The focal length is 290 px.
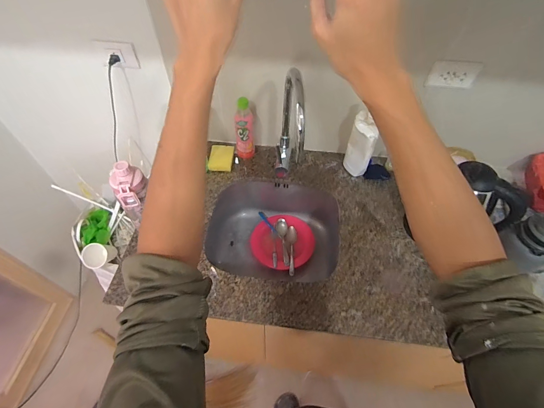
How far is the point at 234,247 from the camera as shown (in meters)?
1.057

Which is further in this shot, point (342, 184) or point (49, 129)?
point (49, 129)

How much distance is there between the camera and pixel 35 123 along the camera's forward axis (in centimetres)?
122.3

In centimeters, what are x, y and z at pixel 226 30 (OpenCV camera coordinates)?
(-4.6, -17.6, 29.7)

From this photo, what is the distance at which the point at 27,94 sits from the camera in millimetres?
1155

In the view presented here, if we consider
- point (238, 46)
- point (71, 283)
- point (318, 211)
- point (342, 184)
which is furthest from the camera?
point (71, 283)

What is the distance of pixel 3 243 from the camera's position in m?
1.211

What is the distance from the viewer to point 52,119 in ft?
4.119

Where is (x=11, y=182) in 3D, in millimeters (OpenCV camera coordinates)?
(-1082, -90, 1213)

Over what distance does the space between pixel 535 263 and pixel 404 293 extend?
0.887ft

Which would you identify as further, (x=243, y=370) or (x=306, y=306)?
(x=243, y=370)

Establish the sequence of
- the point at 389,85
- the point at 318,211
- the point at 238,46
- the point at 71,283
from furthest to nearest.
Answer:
the point at 71,283 > the point at 318,211 > the point at 238,46 > the point at 389,85

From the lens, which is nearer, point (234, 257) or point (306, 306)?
point (306, 306)

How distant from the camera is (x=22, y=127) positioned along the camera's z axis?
1191 mm

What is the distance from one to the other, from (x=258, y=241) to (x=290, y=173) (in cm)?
26.6

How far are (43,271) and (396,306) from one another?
5.116 feet

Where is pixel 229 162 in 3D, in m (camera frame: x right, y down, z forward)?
(-0.141, -0.140, 0.976)

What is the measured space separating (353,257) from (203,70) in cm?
63.8

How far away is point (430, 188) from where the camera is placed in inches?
12.49

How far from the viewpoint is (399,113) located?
0.308m

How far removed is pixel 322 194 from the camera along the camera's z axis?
0.952m

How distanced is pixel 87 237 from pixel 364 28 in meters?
1.001

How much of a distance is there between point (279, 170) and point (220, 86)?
0.326 meters
